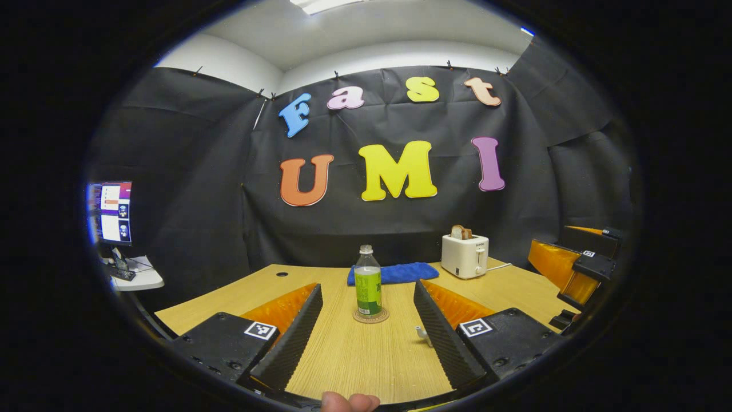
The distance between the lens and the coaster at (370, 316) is 13.9 inches.
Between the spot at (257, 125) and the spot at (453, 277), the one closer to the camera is the spot at (453, 277).
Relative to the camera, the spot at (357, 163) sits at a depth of 32.4 inches.
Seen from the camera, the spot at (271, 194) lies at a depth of 34.1 inches.
